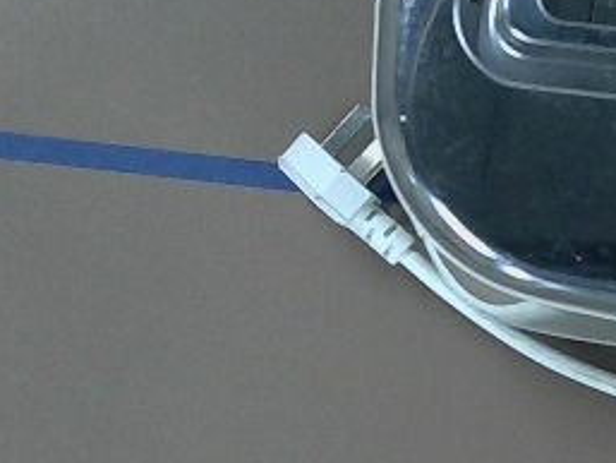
From the viewpoint of this photo, the spot at pixel 113,320 is 43 cm away.
Relative to the camera, the spot at pixel 274,377 sits at a depth of 42 cm.
Measured point to point, the spot at pixel 360,317 and the spot at pixel 274,377 are 4 cm apart.
In camera coordinates, the spot at pixel 545,349 has a depth of 39 cm.
From the lens, the spot at pixel 291,13 is about 44 cm away.
